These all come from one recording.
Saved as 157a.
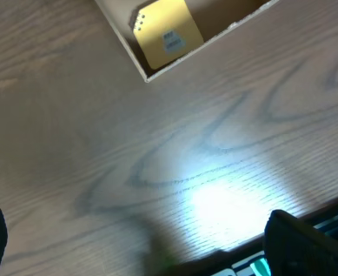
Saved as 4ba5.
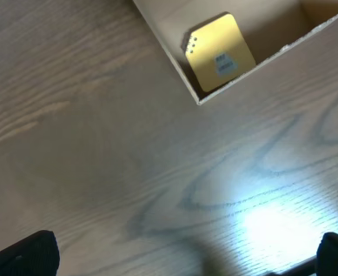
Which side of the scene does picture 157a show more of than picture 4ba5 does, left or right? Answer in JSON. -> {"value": "right"}
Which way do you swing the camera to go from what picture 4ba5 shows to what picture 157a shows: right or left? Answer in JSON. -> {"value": "right"}
